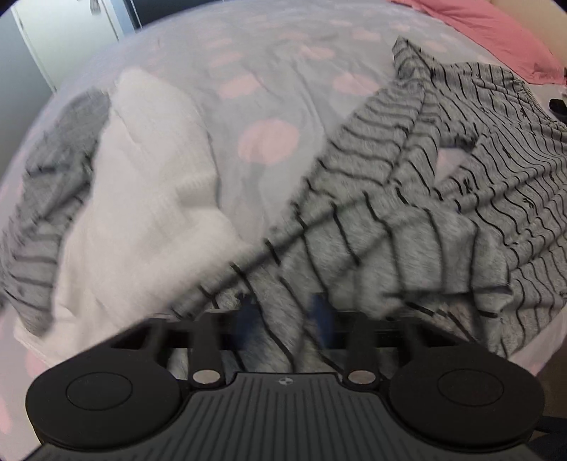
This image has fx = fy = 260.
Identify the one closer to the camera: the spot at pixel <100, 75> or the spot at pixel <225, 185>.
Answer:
It looks like the spot at pixel <225, 185> is nearer.
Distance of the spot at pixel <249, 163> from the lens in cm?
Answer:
I'd estimate 26.0 centimetres.
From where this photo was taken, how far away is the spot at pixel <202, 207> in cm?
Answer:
Around 22.8 centimetres.
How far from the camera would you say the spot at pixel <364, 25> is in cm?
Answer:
49.5 centimetres.
